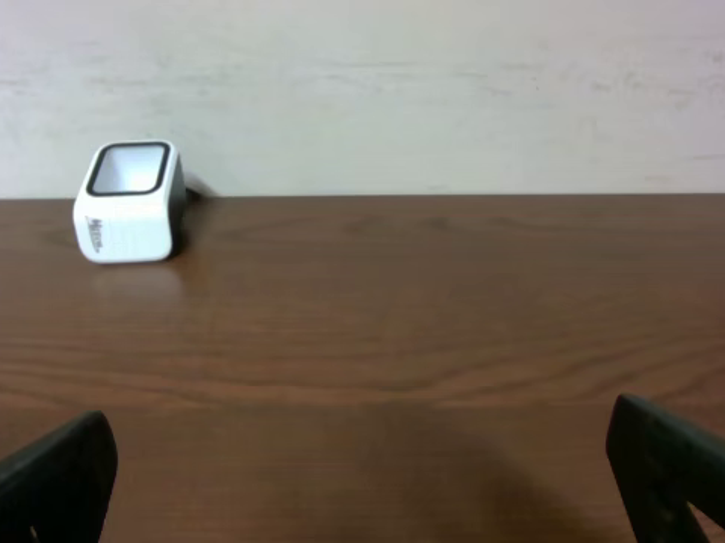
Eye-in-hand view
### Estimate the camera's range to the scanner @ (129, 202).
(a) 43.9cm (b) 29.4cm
a

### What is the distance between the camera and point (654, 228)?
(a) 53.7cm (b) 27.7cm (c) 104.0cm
a

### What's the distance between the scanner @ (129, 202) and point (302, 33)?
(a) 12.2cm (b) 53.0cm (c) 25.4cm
c

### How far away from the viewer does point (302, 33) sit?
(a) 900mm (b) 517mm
b

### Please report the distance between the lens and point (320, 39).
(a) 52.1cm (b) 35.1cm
a

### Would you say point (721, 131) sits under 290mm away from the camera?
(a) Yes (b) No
b

